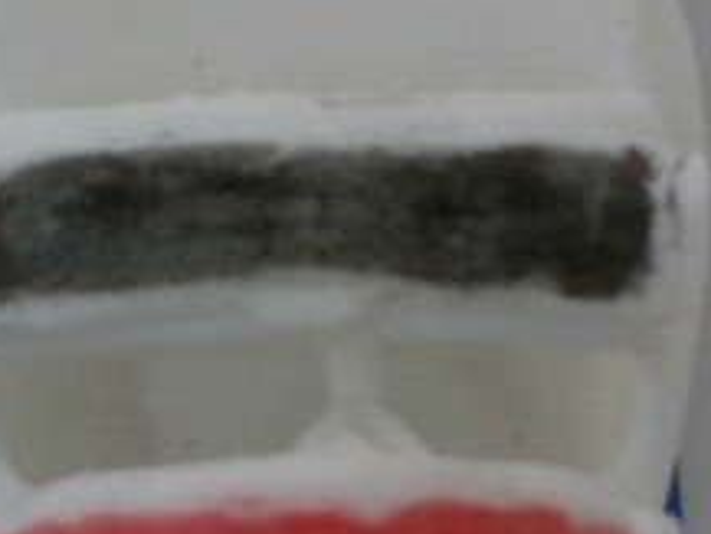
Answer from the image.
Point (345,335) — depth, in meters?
0.090 m.

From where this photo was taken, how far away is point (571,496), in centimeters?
9.3 cm.

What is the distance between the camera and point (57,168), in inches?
3.5 in.

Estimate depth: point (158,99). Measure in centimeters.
9.1 cm.

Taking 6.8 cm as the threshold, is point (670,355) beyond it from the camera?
Yes.

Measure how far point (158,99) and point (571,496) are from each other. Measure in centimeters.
3.5 cm.

